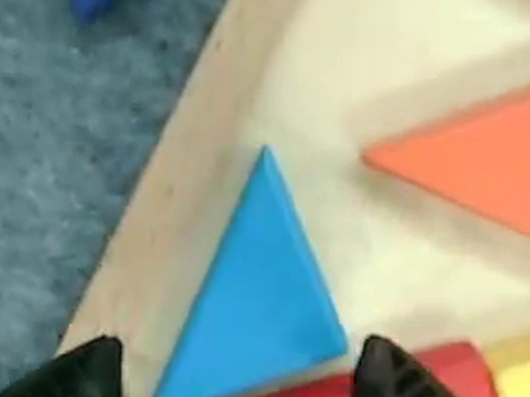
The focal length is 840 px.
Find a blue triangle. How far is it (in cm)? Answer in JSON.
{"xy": [261, 324], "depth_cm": 13.0}
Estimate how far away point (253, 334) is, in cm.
13.0
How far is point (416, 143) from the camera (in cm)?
12.1
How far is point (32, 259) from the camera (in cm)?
14.0
